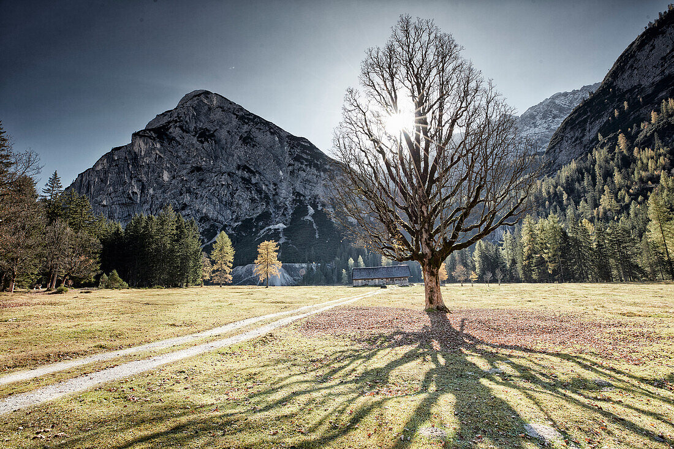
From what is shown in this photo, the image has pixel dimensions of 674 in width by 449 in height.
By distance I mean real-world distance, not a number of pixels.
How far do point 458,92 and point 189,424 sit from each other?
2042 cm

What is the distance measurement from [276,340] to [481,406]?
9748 millimetres

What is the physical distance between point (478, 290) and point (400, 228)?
109 ft

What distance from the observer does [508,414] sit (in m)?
4.93

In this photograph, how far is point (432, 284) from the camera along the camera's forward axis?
1878 cm

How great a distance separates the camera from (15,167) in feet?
84.0

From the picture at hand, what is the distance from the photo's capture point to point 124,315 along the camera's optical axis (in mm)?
19844

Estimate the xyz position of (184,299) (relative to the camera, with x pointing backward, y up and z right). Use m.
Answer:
(-31.72, -8.96, -18.32)

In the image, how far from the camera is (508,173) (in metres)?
17.5

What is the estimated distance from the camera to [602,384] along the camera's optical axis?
641cm

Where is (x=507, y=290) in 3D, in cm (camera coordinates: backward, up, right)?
(-4347, -1077, 2803)

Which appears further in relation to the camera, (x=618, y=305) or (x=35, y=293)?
(x=35, y=293)

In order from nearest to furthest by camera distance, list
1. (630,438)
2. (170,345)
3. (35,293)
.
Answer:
(630,438)
(170,345)
(35,293)

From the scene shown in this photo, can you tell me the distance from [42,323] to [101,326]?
4.10 meters

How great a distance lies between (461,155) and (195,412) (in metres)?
17.4

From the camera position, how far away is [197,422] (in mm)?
4957

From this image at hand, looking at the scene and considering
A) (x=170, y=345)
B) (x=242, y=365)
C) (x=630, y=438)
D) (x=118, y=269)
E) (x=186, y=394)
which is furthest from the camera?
(x=118, y=269)

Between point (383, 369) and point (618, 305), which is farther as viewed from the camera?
point (618, 305)

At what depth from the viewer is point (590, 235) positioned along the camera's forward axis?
7000cm

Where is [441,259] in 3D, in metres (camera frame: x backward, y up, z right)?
(-18.47, -2.44, 7.29)

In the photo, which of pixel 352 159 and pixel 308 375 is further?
pixel 352 159

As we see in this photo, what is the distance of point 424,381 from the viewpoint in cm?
703

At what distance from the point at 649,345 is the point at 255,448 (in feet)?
45.9
